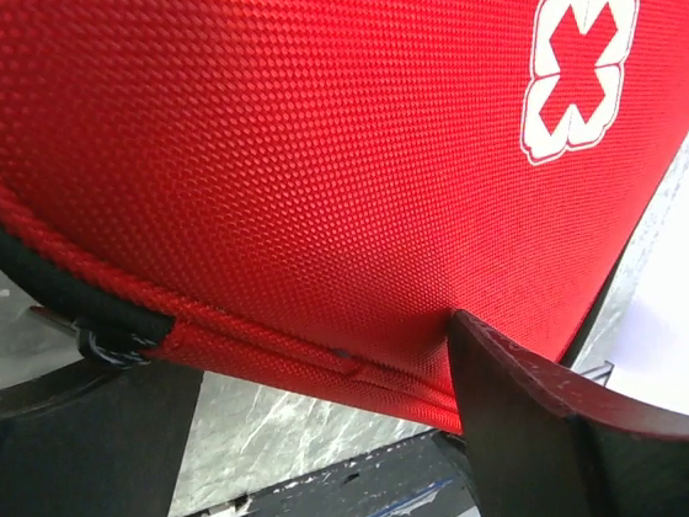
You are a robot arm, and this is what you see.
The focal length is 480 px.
How far is the surface at [369, 58] from where the picture was taken?

10.4 centimeters

How far is the surface at [610, 203] from where the picture was taken?

19.6 centimeters

How far is the surface at [523, 15] from where the picture was taken?

12.8 centimeters

How far is the surface at [212, 336] from where the picture was taken?

10.3 centimeters

How far is the surface at [103, 380] from where the picture was taken?

8.8 centimeters

How far is the surface at [117, 35] from where the picture was taken?

7.7 centimeters

I want to know how far the surface at [523, 15] is from the surface at [610, 203].

10.1 centimeters

camera to the surface at [228, 499] distance pls

24.9 centimeters

